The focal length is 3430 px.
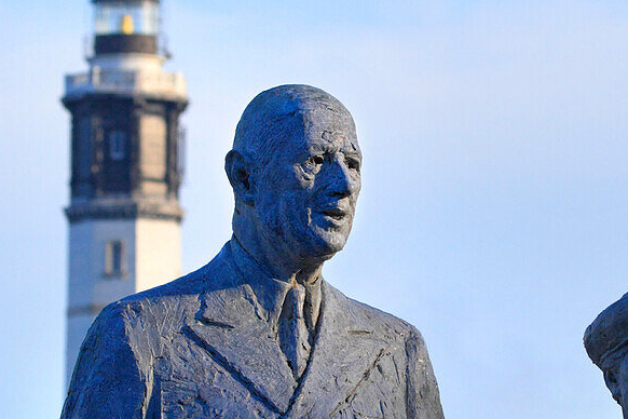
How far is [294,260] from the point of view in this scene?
44.0 ft

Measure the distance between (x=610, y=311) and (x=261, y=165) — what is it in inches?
62.2

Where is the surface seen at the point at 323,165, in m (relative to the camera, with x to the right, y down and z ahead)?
(0.04, -0.17, 13.26)

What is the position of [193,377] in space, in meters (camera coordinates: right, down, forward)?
(-0.46, 0.65, 13.25)

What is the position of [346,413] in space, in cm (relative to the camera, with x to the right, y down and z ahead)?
(13, 79, 1333)

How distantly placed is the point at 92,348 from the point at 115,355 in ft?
0.40

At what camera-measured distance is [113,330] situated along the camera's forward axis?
13.3 meters

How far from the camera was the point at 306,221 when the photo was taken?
13243mm

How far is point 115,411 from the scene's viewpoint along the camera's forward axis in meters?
13.2

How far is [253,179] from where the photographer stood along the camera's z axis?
43.9 feet

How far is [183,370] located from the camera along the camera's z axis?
13.3 meters

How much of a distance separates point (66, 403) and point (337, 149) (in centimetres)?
145

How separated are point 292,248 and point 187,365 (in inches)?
24.1

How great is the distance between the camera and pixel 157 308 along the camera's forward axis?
13.4m

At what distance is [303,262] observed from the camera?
1342 cm

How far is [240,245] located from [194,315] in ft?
1.21

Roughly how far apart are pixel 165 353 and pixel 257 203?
0.69m

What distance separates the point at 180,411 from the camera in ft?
43.3
